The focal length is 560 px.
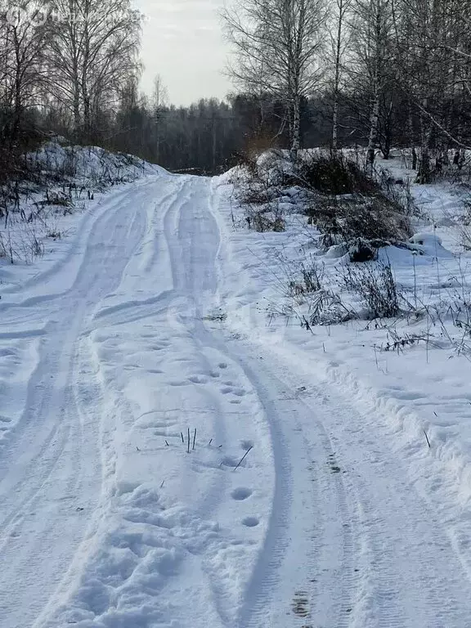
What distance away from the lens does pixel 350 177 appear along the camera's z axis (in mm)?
14344

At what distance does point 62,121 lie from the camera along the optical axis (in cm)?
2541

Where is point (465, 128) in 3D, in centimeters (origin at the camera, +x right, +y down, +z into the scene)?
(509, -410, 1245)

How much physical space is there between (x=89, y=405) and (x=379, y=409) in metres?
2.13

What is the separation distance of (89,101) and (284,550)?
27.2 metres

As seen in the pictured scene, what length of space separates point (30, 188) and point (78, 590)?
1392 centimetres

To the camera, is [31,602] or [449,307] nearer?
[31,602]

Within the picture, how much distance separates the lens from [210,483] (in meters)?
3.11

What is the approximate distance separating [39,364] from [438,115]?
11031mm

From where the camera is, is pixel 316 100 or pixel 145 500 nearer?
pixel 145 500

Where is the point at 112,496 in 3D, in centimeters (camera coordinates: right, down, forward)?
(-65, 96, 297)

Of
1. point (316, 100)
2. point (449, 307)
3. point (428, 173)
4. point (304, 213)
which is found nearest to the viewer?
point (449, 307)

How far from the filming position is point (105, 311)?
21.8 feet

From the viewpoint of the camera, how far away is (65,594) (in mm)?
2234

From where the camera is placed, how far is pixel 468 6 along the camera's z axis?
9141 millimetres

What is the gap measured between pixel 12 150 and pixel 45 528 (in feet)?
45.3

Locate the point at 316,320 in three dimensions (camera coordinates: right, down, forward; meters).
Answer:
(0.87, 0.08, 6.11)

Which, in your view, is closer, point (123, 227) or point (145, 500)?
point (145, 500)

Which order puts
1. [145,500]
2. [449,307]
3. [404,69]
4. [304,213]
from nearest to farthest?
1. [145,500]
2. [449,307]
3. [404,69]
4. [304,213]

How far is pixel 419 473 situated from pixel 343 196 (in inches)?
420

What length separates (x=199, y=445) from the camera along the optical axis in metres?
3.55

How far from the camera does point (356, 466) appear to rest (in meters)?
3.35

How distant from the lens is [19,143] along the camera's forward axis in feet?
51.6
